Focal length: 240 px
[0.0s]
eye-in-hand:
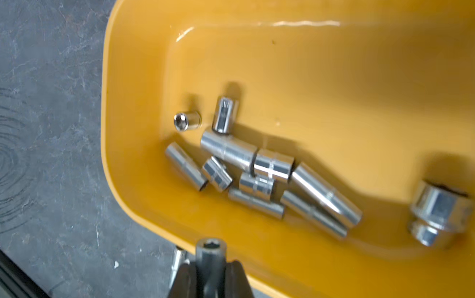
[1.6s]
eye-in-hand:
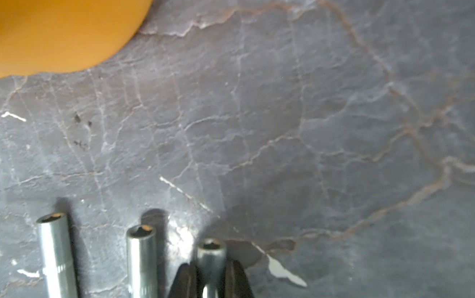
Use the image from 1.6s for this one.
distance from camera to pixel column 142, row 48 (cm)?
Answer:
9.1
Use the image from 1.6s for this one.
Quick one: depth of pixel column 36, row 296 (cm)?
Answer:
11.7
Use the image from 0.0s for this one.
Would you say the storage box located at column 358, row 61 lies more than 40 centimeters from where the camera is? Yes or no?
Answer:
no
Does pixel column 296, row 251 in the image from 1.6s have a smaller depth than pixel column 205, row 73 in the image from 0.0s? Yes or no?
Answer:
yes
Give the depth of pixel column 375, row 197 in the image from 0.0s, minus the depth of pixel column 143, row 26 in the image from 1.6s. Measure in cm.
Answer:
8.1
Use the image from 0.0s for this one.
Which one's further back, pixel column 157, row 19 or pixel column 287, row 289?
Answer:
pixel column 157, row 19
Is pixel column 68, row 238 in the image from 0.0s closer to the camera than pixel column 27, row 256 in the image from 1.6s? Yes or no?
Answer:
no
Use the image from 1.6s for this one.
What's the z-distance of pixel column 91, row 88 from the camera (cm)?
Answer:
9.6
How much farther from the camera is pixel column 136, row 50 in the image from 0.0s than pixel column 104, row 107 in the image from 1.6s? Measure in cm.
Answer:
8.8
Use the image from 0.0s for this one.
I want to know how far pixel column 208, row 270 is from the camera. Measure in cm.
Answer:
8.8
